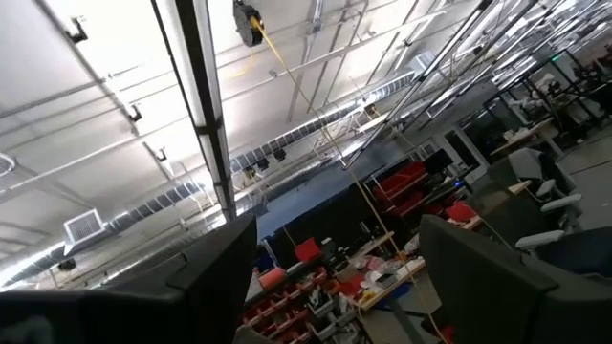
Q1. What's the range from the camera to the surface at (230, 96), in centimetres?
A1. About 316.7 cm.

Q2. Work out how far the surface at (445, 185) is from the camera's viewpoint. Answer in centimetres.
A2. About 453.9 cm.

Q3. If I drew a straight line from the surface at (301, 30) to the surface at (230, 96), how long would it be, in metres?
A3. About 0.954 m.

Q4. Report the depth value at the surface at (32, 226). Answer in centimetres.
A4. About 325.0 cm.

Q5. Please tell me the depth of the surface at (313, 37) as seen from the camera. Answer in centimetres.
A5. About 315.0 cm.

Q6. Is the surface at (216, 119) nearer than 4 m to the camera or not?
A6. Yes.

